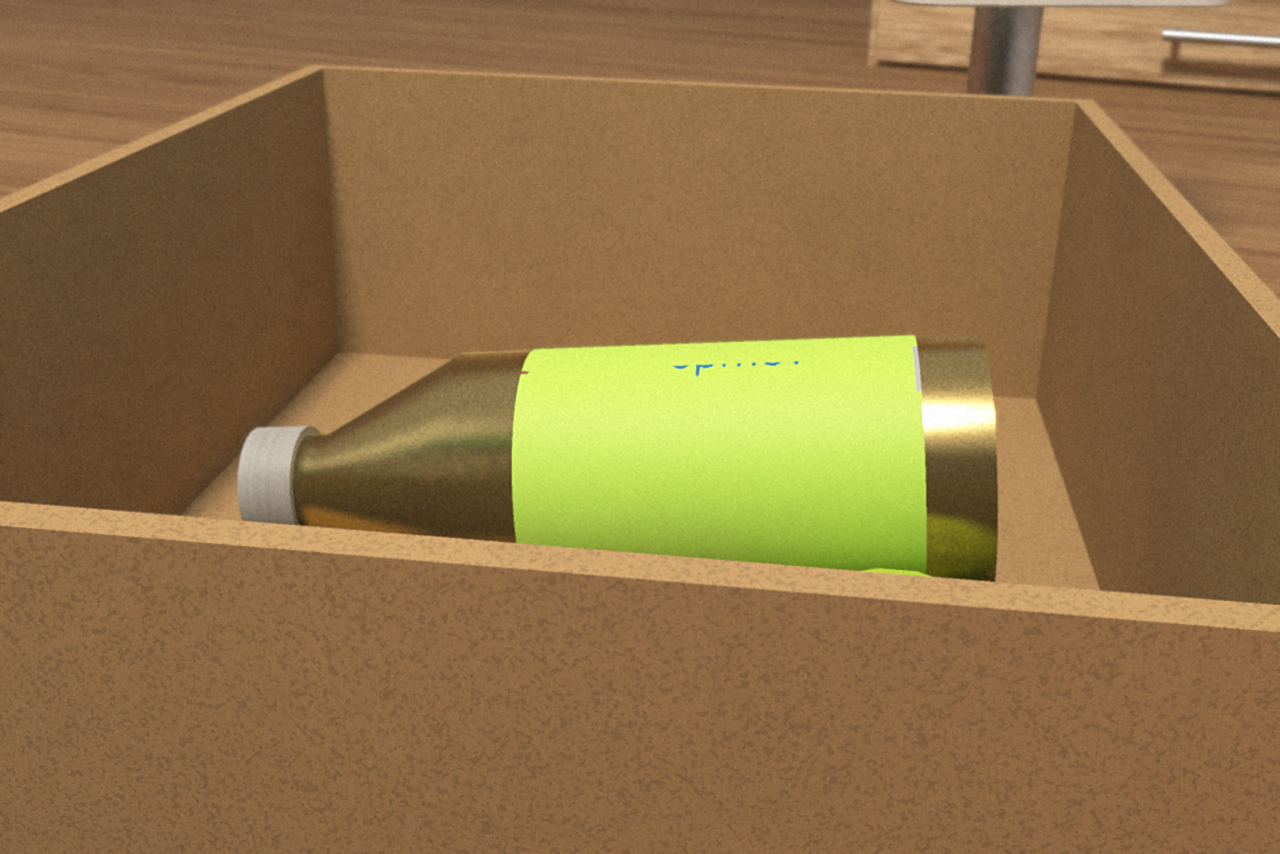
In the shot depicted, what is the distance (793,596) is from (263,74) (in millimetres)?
1209

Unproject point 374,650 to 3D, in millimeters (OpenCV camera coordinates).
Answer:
(-36, 30, 196)

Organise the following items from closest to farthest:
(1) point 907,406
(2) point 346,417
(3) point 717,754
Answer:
1. (3) point 717,754
2. (1) point 907,406
3. (2) point 346,417

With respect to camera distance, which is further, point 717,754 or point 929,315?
point 929,315

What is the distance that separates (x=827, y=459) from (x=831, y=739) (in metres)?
0.13

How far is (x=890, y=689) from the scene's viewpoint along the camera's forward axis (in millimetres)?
188

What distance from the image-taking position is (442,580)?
191 millimetres

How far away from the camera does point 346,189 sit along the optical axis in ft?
1.92

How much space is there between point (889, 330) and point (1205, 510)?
25.8cm

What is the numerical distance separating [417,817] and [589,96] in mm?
396

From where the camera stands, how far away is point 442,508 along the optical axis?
326 millimetres

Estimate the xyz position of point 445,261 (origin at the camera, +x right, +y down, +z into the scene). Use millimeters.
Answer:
(-79, -67, 590)

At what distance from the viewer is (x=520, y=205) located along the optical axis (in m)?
0.58

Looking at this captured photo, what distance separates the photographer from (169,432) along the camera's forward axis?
1.486 ft

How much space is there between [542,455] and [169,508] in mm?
185

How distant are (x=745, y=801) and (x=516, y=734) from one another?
32 mm

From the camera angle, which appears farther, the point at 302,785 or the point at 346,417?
the point at 346,417

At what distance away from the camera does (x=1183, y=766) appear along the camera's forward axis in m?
0.19

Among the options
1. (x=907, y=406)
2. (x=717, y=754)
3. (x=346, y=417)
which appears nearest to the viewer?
(x=717, y=754)

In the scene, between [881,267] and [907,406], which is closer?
[907,406]

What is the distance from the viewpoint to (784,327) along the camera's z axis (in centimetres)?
58.2

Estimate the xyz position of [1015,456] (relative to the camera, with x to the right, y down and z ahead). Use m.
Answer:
(0.135, 0.011, 0.525)

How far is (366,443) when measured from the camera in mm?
342
